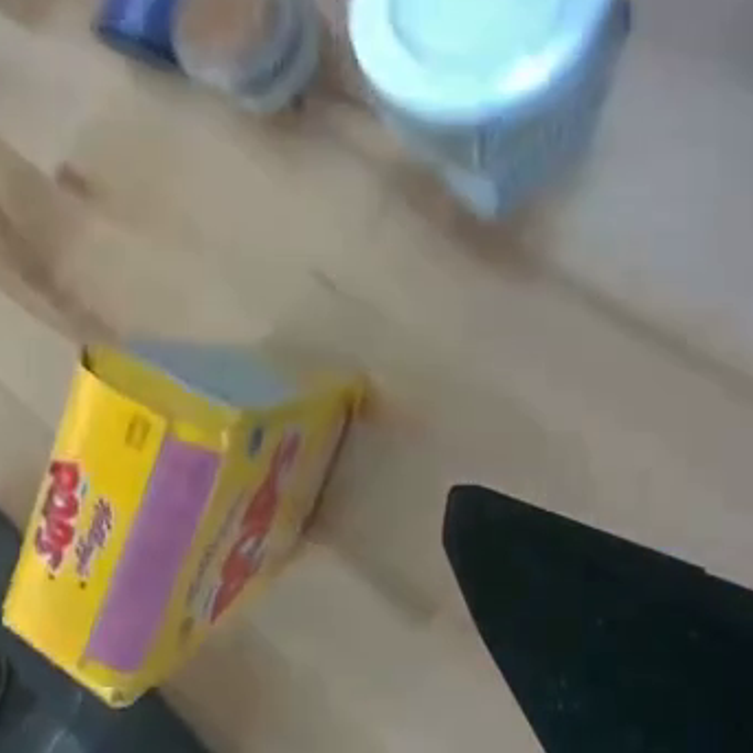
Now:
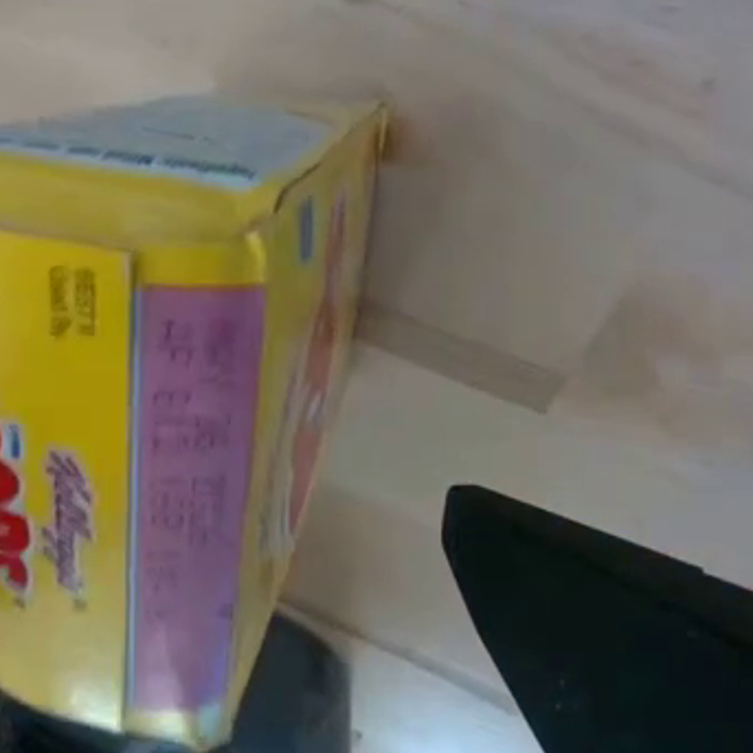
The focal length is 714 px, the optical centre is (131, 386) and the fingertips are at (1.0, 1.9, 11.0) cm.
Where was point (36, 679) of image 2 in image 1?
[43, 627]
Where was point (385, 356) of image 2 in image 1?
[319, 550]
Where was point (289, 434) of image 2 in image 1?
[224, 548]
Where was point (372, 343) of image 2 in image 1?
[313, 541]
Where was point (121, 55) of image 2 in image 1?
[215, 296]
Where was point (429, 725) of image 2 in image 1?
out of view
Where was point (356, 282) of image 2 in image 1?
[309, 495]
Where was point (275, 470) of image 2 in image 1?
[203, 558]
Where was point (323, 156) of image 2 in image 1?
[278, 407]
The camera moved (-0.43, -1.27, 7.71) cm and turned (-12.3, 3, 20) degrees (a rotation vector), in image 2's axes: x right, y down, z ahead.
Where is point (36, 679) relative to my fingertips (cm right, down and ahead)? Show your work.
Match in image 1: (43, 627)
Lens distortion: small
Without the rotation = (43, 627) rotated by (12.3, -3, -20) degrees = (69, 490)
Disparity in y = 490 − 679 = -189 px
Pixels from centre = 490 − 386 = 104 px
Depth = (focal length × move down − pixels from centre × move ahead) ÷ disparity = (714 × (-1.27) − 104 × 7.71) ÷ (-189) = (-906.78 − 801.84) ÷ (-189) = -1708.62 ÷ (-189) = 9.0 cm
Right of the camera = (x − centre x) × depth ÷ focal length = (36 − 131) × 9.0 ÷ 714 = -1.2 cm
Down from the camera = (y − centre y) × depth ÷ focal length = (679 − 386) × 9.0 ÷ 714 = 3.7 cm
Offset = (right, down, depth) − fingertips = (-1.2, 3.7, 9.0) − (1.0, 1.9, 11.0) = (-2.2, 1.8, -2.0) cm
If I closed now, would that point be between the fingertips? maybe
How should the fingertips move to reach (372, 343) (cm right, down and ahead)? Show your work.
Match in image 1: (313, 541)
Lens distortion: small
Without the rotation = (313, 541) rotated by (12.3, -3, -20) degrees = (287, 325)
Disparity in x = 287 − 372 = -85 px
Pixels from centre = 287 − 131 = 156 px
Depth = (focal length × move right − pixels from centre × move ahead) ÷ disparity = (714 × (-0.43) − 156 × 7.71) ÷ (-85) = (-307.02 − 1202.76) ÷ (-85) = -1509.78 ÷ (-85) = 17.8 cm
Right of the camera = (x − centre x) × depth ÷ focal length = (372 − 131) × 17.8 ÷ 714 = 6.0 cm
Down from the camera = (y − centre y) × depth ÷ focal length = (343 − 386) × 17.8 ÷ 714 = -1.1 cm
Offset = (right, down, depth) − fingertips = (6.0, -1.1, 17.8) − (1.0, 1.9, 11.0) = (5.0, -3.0, 6.8) cm
If I closed now, would that point be between the fingertips? no
